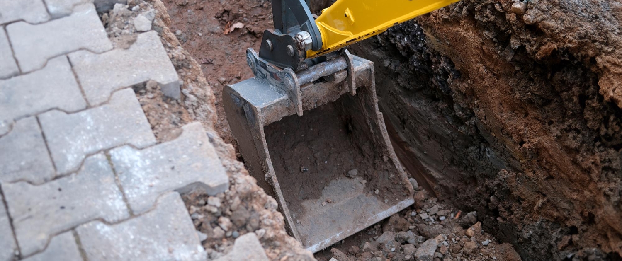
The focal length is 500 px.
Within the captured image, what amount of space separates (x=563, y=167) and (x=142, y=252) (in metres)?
2.41

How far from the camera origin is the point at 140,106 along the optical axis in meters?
2.16

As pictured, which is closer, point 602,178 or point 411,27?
point 602,178

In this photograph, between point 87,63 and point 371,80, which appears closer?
point 87,63

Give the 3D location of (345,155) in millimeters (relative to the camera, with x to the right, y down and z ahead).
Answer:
(285, 206, 4098)

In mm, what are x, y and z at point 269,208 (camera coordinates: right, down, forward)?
(-177, 332, 2111)

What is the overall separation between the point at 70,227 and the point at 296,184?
221cm

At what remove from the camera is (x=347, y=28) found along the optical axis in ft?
9.85

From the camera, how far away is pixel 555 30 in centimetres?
279

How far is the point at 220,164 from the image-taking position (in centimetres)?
207

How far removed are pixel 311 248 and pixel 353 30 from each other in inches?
61.2

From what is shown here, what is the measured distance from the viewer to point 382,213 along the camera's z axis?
148 inches

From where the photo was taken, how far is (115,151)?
2.03 m

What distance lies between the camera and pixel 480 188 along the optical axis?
143 inches

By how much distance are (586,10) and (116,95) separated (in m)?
2.51

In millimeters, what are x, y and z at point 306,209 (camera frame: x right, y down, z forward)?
(-33, 604, 3785)

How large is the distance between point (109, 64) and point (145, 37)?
233 millimetres

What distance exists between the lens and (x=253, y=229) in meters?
2.00

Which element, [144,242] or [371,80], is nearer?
[144,242]

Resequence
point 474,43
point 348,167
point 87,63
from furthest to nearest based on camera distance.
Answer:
point 348,167, point 474,43, point 87,63

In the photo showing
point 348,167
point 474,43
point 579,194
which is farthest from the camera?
point 348,167

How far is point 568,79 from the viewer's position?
286cm

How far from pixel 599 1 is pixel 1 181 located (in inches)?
121
